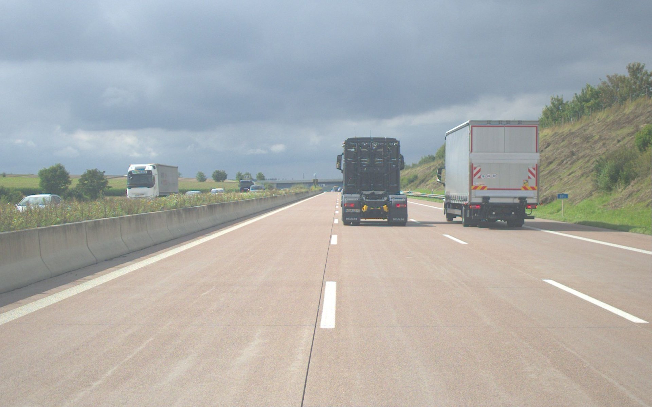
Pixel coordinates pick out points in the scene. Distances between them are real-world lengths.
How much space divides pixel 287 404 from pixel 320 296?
7.91 metres

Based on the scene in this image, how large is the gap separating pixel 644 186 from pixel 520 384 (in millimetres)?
56657

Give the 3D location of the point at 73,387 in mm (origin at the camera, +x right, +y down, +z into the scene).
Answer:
(-1885, 1410, 8747)

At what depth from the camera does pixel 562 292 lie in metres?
16.8

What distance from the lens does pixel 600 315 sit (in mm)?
13822

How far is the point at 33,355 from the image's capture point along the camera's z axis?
10.3m

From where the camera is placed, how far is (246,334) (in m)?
11.9

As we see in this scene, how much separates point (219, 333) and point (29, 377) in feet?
9.63

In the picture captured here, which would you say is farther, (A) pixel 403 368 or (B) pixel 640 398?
(A) pixel 403 368

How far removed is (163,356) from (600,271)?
1242 cm

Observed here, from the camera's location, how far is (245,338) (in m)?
11.5

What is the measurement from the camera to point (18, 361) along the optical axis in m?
10.0

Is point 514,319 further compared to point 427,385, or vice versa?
point 514,319

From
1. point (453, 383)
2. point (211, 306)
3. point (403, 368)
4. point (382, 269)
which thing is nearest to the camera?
point (453, 383)

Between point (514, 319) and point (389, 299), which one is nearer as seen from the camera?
point (514, 319)

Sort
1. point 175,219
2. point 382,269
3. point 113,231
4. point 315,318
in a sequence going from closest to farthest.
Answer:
point 315,318
point 382,269
point 113,231
point 175,219

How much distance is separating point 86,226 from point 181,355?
11.7 meters

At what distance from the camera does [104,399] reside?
8283 mm

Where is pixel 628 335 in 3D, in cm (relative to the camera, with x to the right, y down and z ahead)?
(314, 139, 1201)

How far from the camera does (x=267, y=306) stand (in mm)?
14619

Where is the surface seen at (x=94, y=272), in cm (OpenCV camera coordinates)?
(-394, 124, 1999)

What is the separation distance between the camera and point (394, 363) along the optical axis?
33.0 ft

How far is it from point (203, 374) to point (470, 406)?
2.39 meters
